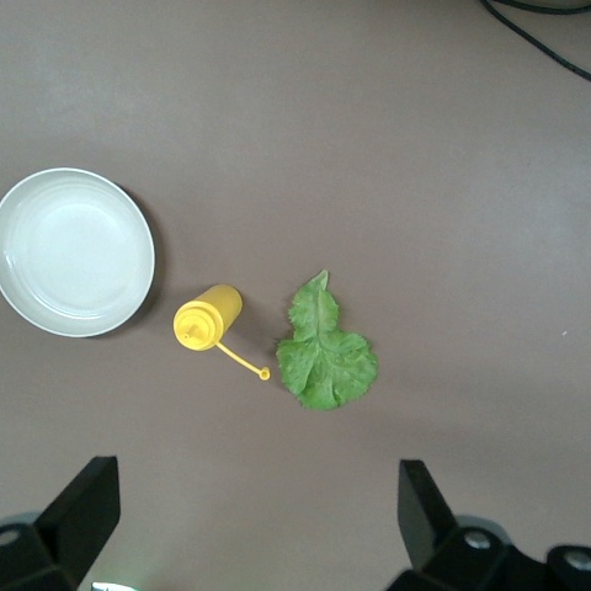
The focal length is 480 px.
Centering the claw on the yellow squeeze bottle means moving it 67 mm to the left and 8 mm up.
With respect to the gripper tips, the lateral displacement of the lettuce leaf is 50 mm to the right.
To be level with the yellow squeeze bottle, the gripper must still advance 274 mm.
